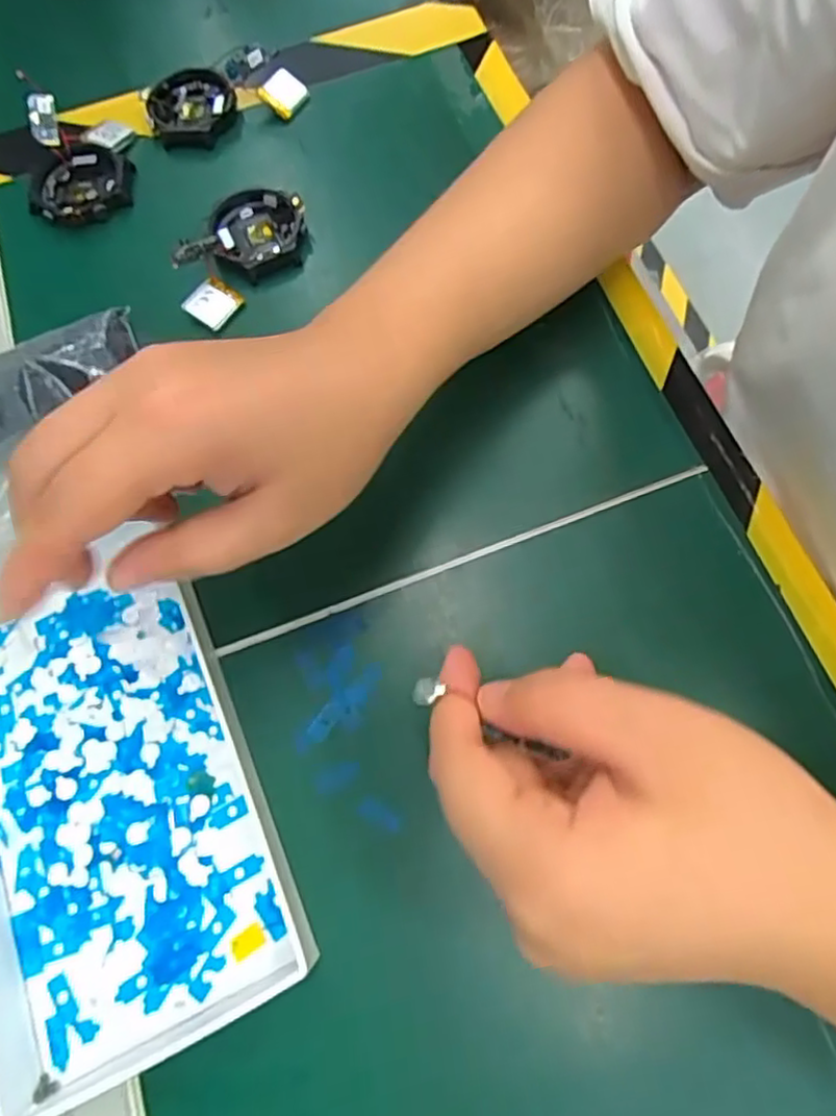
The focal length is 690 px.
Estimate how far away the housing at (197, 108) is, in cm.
38.7
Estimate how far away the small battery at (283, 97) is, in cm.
38.6
